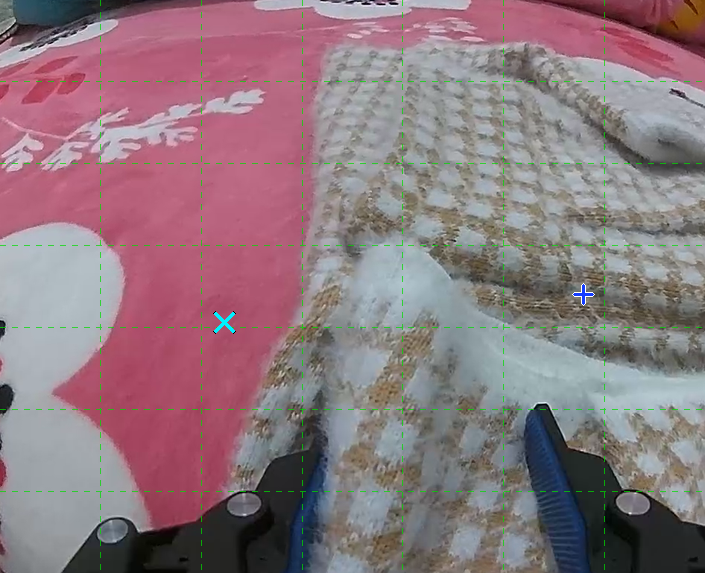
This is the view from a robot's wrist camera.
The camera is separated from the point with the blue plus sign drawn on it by 12.8 centimetres.
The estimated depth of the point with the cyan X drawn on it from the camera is 14.5 centimetres.
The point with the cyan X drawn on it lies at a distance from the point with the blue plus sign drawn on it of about 11.4 centimetres.
